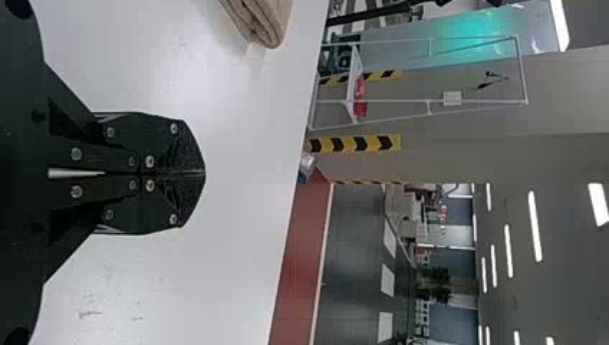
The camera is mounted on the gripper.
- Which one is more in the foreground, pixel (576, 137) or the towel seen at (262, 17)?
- The towel seen at (262, 17).
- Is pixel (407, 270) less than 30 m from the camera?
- Yes.
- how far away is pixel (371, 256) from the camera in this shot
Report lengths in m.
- 5.45 m.
